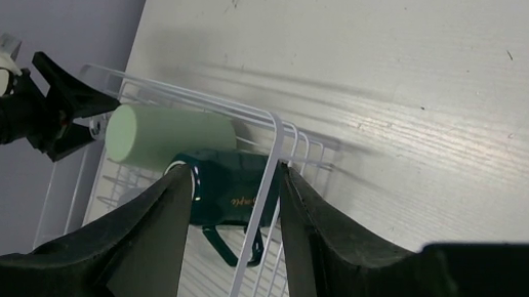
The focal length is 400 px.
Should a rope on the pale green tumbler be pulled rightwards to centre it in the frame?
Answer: yes
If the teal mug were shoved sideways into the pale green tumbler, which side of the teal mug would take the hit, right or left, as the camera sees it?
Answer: left
